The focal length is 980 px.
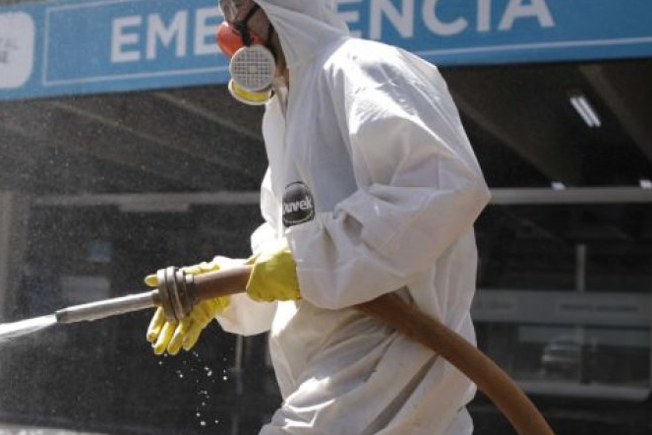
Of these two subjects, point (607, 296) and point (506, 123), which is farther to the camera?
point (607, 296)

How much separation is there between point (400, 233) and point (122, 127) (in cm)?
1011

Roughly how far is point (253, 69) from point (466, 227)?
23.8 inches

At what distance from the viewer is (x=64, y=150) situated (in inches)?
520

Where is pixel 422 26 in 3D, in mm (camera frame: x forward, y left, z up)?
(7455, -731, 1450)

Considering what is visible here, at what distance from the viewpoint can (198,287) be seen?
193 centimetres

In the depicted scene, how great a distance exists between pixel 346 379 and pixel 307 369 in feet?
0.42

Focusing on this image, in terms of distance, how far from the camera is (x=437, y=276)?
78.6 inches

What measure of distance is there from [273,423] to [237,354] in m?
10.9

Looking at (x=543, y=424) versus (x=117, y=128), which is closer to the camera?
(x=543, y=424)

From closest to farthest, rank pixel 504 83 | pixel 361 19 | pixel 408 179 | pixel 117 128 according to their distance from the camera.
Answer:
1. pixel 408 179
2. pixel 361 19
3. pixel 504 83
4. pixel 117 128

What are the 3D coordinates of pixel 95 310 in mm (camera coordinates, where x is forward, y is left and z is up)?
(1987, 467, -189)

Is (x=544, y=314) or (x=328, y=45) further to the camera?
(x=544, y=314)

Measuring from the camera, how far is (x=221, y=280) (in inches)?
76.6

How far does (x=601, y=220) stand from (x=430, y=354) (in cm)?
1112

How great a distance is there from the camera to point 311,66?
83.0 inches

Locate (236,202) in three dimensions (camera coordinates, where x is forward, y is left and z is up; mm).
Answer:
(13730, 1253, 213)

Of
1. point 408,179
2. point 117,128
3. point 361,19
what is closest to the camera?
point 408,179

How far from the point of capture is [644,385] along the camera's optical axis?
39.6ft

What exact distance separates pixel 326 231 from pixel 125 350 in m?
12.5

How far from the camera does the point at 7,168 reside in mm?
14569

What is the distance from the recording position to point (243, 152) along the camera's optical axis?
42.5ft

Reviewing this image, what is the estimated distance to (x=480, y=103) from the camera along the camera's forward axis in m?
9.65
